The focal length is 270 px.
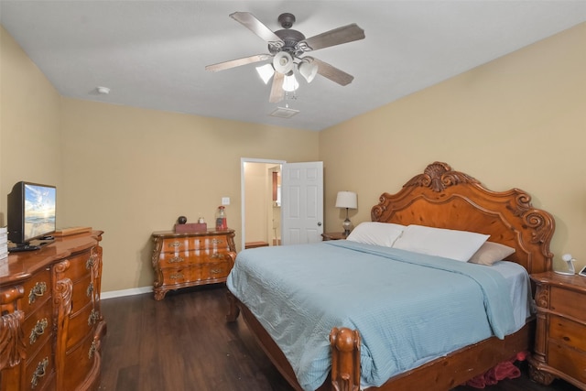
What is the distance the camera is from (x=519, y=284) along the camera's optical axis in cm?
206

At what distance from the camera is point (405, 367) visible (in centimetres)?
141

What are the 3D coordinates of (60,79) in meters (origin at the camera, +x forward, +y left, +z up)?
(2.92, 2.51, 1.26)

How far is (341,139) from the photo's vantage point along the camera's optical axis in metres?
4.68

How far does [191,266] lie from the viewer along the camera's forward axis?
3777 millimetres

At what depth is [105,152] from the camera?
144 inches

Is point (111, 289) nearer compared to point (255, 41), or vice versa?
point (255, 41)

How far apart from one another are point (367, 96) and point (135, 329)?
3.78 m

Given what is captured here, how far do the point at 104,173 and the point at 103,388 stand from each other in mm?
2704

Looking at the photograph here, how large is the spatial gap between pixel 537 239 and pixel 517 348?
88 centimetres

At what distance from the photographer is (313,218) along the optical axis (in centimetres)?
471

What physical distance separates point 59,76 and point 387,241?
3993 mm

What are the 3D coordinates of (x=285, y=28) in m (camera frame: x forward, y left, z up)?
(2.00, 0.06, 1.23)

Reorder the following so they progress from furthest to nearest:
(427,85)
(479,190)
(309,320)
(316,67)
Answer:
(427,85) → (479,190) → (316,67) → (309,320)

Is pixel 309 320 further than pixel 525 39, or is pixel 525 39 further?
pixel 525 39

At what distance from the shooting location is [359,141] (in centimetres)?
430

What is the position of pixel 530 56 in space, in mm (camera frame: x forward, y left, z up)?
(2363, -2081, 1219)

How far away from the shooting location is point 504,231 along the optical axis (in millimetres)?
2469

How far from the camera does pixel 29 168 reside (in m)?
2.48

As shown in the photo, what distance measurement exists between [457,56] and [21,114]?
3.90 metres

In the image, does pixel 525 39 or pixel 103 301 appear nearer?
pixel 525 39

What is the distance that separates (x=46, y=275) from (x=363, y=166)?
378cm

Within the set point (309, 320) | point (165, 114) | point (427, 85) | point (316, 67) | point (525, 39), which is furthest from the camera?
point (165, 114)
